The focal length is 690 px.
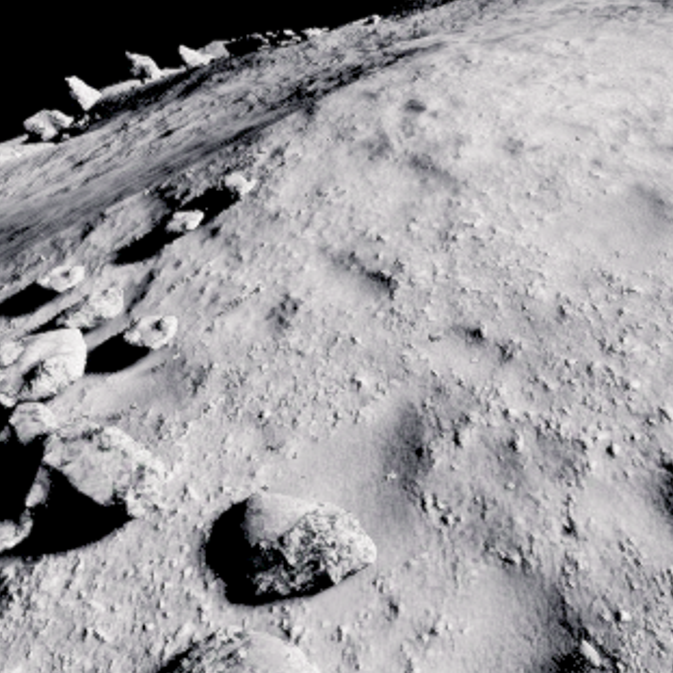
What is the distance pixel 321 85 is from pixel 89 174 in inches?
283

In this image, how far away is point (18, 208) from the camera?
61.0ft

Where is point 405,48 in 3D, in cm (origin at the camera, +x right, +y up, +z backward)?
(224, 914, -2130)

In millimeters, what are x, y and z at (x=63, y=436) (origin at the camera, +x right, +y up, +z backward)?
(-2159, -781, -6085)

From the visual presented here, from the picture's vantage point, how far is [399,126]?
34.4 ft

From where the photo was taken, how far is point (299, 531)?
489 cm

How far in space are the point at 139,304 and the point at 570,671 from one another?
236 inches

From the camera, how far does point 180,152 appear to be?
16.9 m

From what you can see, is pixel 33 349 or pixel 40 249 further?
pixel 40 249

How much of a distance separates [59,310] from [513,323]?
17.3 feet

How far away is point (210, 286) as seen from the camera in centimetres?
805

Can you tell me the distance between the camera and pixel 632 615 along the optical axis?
12.8 ft

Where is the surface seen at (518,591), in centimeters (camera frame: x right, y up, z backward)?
(114, -157, -425)

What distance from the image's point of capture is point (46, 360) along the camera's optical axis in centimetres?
699

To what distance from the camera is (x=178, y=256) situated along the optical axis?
29.0 feet

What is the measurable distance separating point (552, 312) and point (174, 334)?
3.75 metres

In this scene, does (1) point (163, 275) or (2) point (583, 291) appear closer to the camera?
(2) point (583, 291)

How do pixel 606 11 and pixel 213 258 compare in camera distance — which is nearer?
pixel 213 258

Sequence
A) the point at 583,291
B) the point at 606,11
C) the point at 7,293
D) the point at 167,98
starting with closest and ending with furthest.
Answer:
the point at 583,291, the point at 7,293, the point at 606,11, the point at 167,98

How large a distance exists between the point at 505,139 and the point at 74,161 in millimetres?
19745

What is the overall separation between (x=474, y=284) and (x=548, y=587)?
3.27 m

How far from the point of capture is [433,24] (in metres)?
33.4

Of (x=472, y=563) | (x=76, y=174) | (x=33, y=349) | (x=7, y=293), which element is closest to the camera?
(x=472, y=563)
